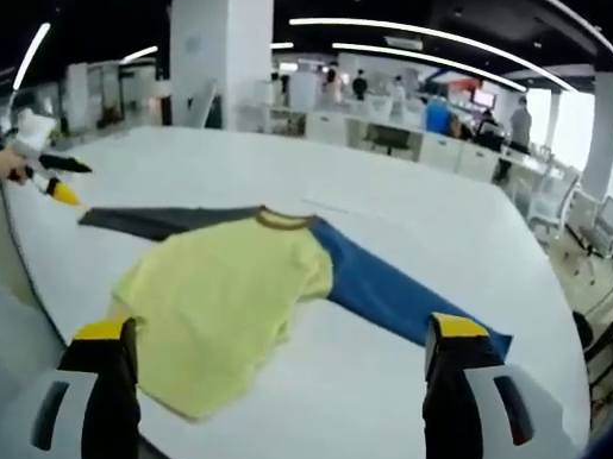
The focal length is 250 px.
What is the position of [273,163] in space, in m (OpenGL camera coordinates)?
(-0.115, 0.230, -0.854)

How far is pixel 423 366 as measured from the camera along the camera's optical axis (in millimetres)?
266

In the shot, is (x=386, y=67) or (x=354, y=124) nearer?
(x=354, y=124)

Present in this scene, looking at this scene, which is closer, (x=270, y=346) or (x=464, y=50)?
(x=270, y=346)

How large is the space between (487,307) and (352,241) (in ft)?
0.97

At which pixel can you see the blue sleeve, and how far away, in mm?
(404,299), 366 mm

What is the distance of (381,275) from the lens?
41.2 centimetres

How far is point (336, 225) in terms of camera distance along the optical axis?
541mm

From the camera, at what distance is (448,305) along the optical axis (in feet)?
1.16

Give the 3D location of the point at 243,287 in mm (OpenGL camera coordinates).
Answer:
(-92, -87, -361)

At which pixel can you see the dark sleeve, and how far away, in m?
(158, 220), 0.487 m

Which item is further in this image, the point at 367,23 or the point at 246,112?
the point at 367,23

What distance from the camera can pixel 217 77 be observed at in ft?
8.10

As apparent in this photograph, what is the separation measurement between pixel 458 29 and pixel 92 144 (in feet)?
19.75

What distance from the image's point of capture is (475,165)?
1.97 metres

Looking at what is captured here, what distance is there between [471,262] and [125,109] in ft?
26.18

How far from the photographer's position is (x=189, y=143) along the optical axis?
1064 millimetres

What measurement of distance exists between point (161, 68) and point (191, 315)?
150.67 inches

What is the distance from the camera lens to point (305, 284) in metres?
0.37
